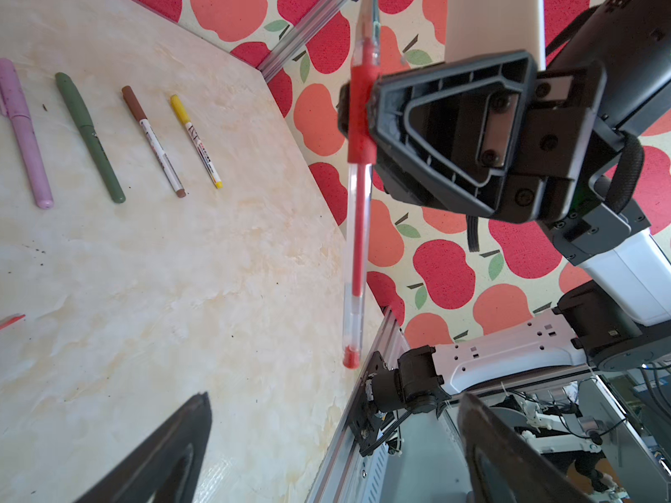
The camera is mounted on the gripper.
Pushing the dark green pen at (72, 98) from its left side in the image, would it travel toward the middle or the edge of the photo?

the middle

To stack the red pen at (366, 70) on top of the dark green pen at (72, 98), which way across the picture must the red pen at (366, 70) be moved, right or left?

left

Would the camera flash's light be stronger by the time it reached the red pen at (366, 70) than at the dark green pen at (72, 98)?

yes

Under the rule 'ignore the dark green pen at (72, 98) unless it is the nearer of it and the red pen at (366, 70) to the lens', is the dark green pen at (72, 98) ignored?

yes

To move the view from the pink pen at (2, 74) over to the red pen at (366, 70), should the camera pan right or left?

right

